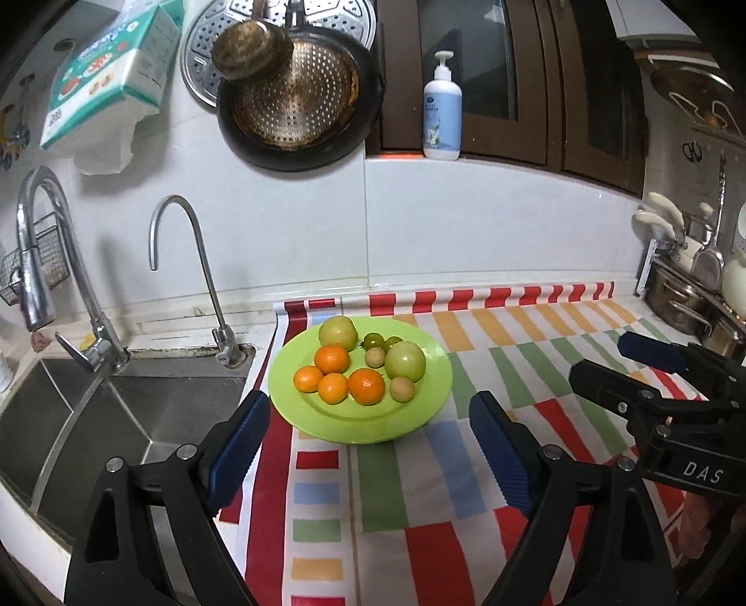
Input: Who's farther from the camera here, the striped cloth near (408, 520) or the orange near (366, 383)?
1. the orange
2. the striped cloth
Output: 1
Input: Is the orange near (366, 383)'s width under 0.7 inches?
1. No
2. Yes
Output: 1
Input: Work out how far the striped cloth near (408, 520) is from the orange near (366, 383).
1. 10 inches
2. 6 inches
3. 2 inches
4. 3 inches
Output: 2
